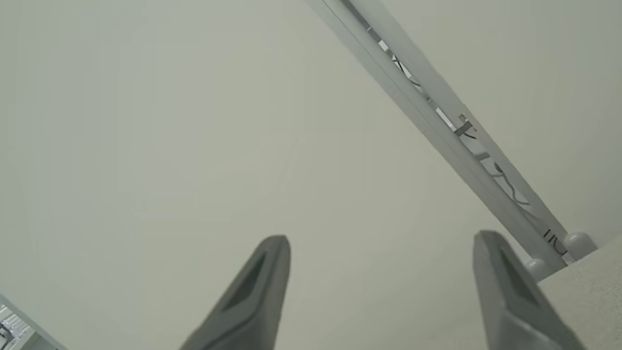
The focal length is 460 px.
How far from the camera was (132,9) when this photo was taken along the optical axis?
0.741 metres

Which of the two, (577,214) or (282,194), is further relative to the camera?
(282,194)

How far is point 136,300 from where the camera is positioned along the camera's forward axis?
38.88 inches

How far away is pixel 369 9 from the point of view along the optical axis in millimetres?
633

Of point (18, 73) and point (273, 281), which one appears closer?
point (273, 281)

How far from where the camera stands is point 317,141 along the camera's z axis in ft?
2.389

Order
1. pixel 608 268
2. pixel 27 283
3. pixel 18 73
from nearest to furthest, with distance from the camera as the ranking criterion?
pixel 608 268 → pixel 18 73 → pixel 27 283

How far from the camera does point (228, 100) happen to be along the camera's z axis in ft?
2.466

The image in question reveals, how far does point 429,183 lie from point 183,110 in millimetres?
420

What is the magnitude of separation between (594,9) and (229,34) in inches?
20.18

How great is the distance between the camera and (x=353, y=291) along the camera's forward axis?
813 mm

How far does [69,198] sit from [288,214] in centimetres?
44.4

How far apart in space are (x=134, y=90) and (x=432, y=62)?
0.493m

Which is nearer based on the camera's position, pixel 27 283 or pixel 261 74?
pixel 261 74

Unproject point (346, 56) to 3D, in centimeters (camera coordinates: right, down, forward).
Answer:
(5.2, -17.4, 66.4)

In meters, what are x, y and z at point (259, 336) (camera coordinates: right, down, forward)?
(-0.009, 0.029, 0.084)

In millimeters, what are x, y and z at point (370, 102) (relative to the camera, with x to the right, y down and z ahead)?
(90, -109, 677)

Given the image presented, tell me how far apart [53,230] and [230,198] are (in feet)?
1.355

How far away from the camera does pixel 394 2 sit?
61.9 centimetres

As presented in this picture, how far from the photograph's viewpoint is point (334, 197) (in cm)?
75.5

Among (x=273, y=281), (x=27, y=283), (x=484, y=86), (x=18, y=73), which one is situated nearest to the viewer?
(x=273, y=281)

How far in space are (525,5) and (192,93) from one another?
52.1 centimetres

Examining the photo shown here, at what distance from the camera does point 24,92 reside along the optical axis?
0.868 meters
